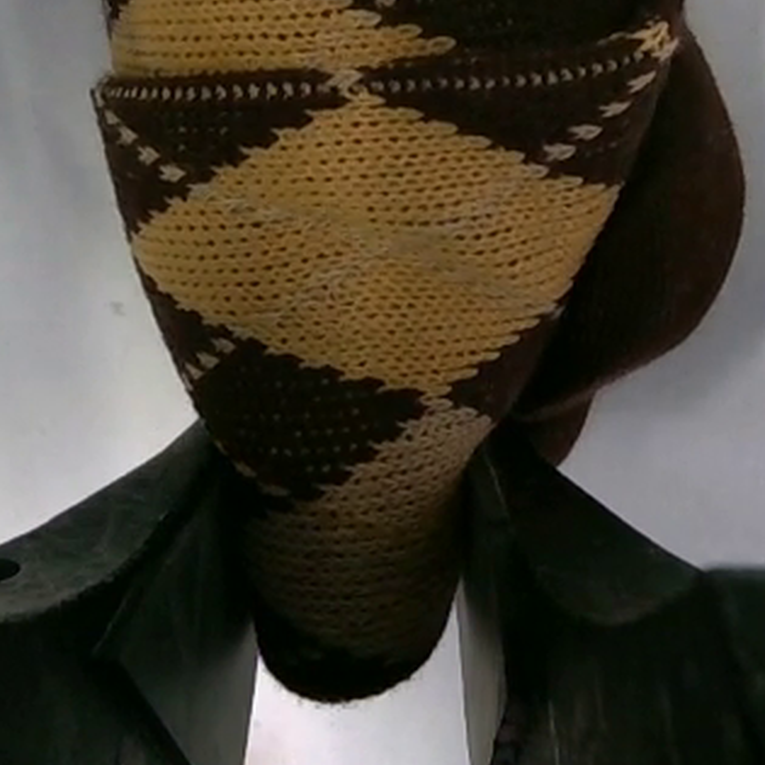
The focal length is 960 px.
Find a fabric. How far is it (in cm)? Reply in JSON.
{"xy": [387, 88], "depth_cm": 8.6}
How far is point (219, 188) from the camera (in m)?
0.093
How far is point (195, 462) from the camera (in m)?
0.105
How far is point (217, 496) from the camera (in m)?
0.099
